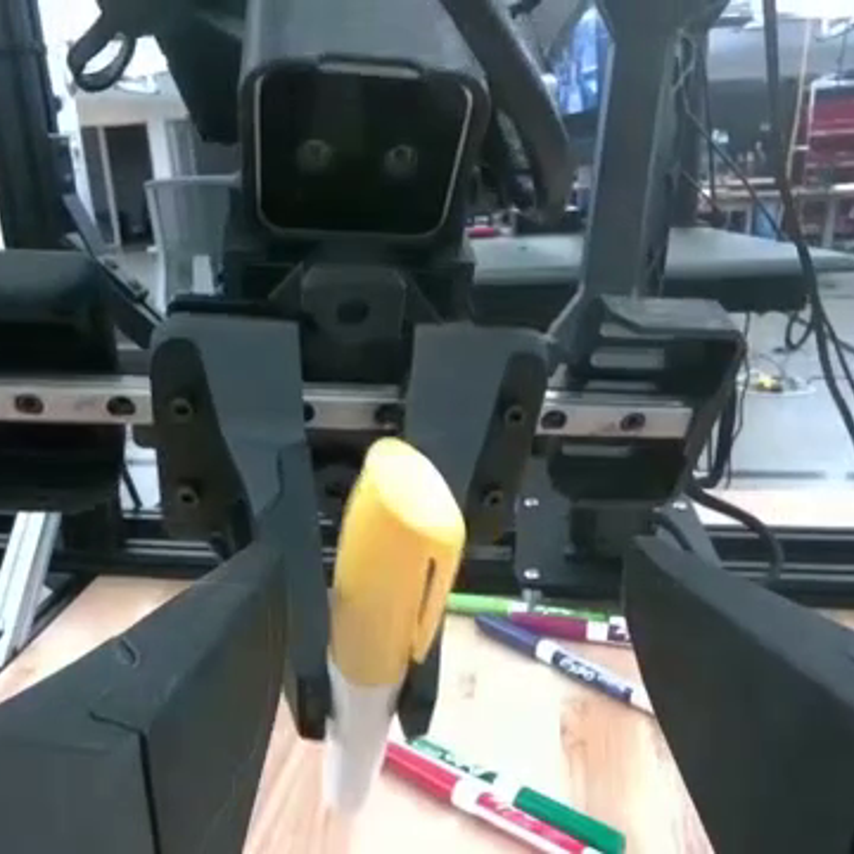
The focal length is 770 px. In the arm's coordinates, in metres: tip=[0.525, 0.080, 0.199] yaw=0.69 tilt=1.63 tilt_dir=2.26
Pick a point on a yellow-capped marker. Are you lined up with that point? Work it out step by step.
Yellow-capped marker: pixel (404, 518)
Going straight down, the gripper lands at: (452, 661)
Gap right in the picture ≈ -0.008 m
Gap up in the picture ≈ -0.011 m (as if seen from straight overhead; perspective puts the point's pixel above the landing spot)
Picture right, in the arm's axes = (cos(yaw), sin(yaw)) = (cos(0.69), sin(0.69)) = (0.771, 0.637)
Picture up, in the arm's axes = (-sin(yaw), cos(yaw)) = (-0.637, 0.771)
Move = gap right * picture right + gap up * picture up = -0.008 * (0.771, 0.637) + (-0.011) * (-0.637, 0.771) = (0.001, -0.014) m
Goal = tip + move = (0.525, 0.080) + (0.001, -0.014) = (0.526, 0.066) m
Distance to move = sqrt(0.001^2 + (-0.014)^2) = 0.014 m
Lined up (within 0.02 m)? 0.014 < 0.02, so yes
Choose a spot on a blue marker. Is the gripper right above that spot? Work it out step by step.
Blue marker: pixel (504, 629)
Going straight down, the gripper lands at: (452, 661)
Gap right in the picture ≈ 0.061 m
Gap up in the picture ≈ 0.298 m
Picture right, in the arm's axes = (cos(yaw), sin(yaw)) = (cos(0.69), sin(0.69)) = (0.771, 0.637)
Picture up, in the arm's axes = (-sin(yaw), cos(yaw)) = (-0.637, 0.771)
Move = gap right * picture right + gap up * picture up = 0.061 * (0.771, 0.637) + 0.298 * (-0.637, 0.771) = (-0.143, 0.269) m
Goal = tip + move = (0.525, 0.080) + (-0.143, 0.269) = (0.382, 0.349) m
Distance to move = sqrt((-0.143)^2 + 0.269^2) = 0.305 m
Lined up (within 0.02 m)? 0.305 >= 0.02, so no
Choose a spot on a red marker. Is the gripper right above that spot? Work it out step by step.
Red marker: pixel (430, 774)
Going straight down, the gripper lands at: (452, 661)
Gap right in the picture ≈ 0.011 m (as if seen from straight overhead; perspective puts the point's pixel left of the landing spot)
Gap up in the picture ≈ 0.185 m (as if seen from straight overhead; perspective puts the point's pixel below the landing spot)
Picture right, in the arm's axes = (cos(yaw), sin(yaw)) = (cos(0.69), sin(0.69)) = (0.771, 0.637)
Picture up, in the arm's axes = (-sin(yaw), cos(yaw)) = (-0.637, 0.771)
Move = gap right * picture right + gap up * picture up = 0.011 * (0.771, 0.637) + 0.185 * (-0.637, 0.771) = (-0.109, 0.150) m
Goal = tip + move = (0.525, 0.080) + (-0.109, 0.150) = (0.416, 0.230) m
Distance to move = sqrt((-0.109)^2 + 0.150^2) = 0.185 m
Lined up (within 0.02 m)? 0.185 >= 0.02, so no
